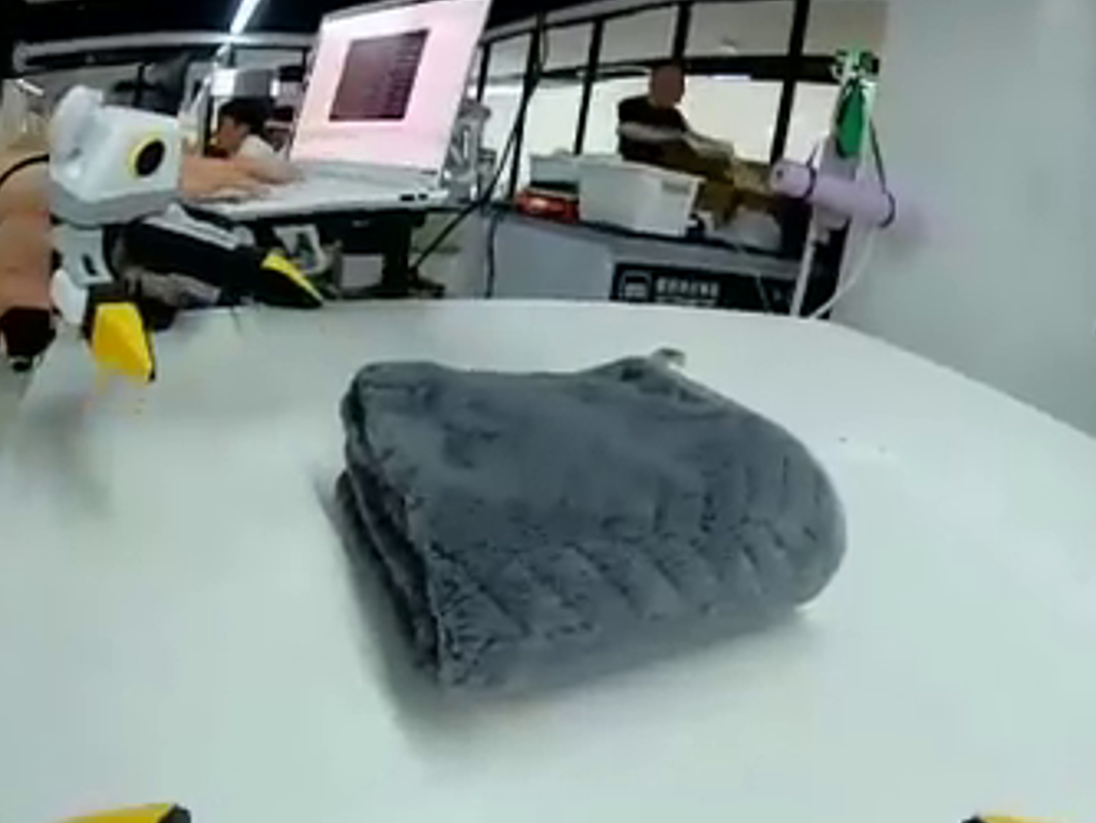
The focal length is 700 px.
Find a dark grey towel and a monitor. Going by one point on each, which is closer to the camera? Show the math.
Dark grey towel: at (564, 525), depth ≈ 22.1 cm
Monitor: at (390, 74), depth ≈ 68.2 cm
Compare the depths: 22.1 < 68.2
Closer: dark grey towel
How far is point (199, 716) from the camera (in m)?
0.20
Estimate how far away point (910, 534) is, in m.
0.41
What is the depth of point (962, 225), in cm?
224.0
